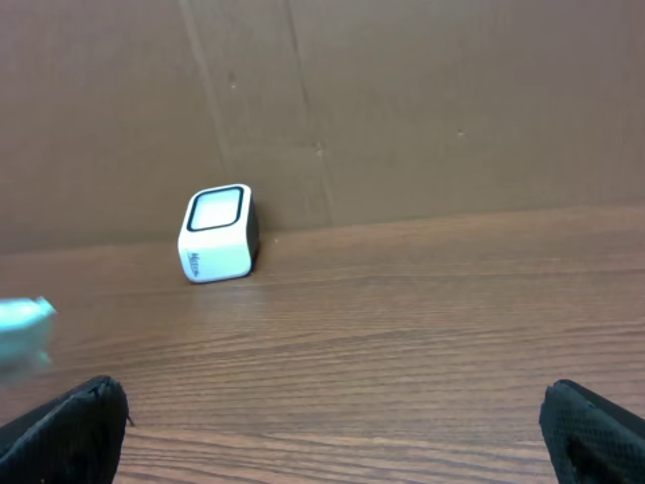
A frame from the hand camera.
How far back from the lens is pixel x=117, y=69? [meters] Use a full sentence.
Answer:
The camera is separated from pixel x=117, y=69 by 0.640 meters.
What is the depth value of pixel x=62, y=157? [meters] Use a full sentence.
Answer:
From where the picture was taken, pixel x=62, y=157 is about 0.739 meters away.
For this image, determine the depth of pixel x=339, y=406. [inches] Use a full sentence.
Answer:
Pixel x=339, y=406 has a depth from the camera of 13.4 inches.
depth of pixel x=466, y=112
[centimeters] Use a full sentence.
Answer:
Pixel x=466, y=112 has a depth from the camera of 55.1 centimeters.
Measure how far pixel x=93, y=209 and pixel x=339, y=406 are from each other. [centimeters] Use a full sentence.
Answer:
Measured point to point, pixel x=93, y=209 and pixel x=339, y=406 are 62.6 centimeters apart.
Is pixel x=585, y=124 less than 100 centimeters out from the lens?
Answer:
Yes.
